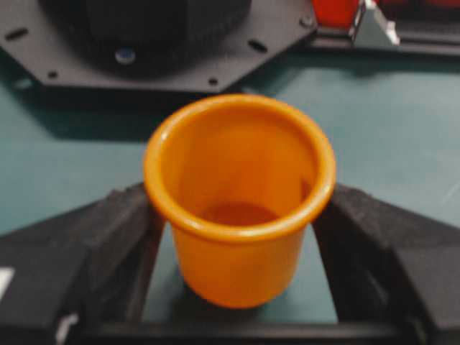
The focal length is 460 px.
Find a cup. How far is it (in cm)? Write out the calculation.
Location: (240, 167)
Edges: (208, 98), (288, 284)
Size in pixels = √((288 - 208)² + (284 - 98)²) = 202 px
Actual size ≈ 6.9 cm
Distance = focal length · actual size / size in pixels = 460 · 6.9 / 202 = 15.7 cm
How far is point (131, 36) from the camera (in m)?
0.235
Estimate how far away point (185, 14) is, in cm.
22.7
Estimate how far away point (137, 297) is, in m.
0.134
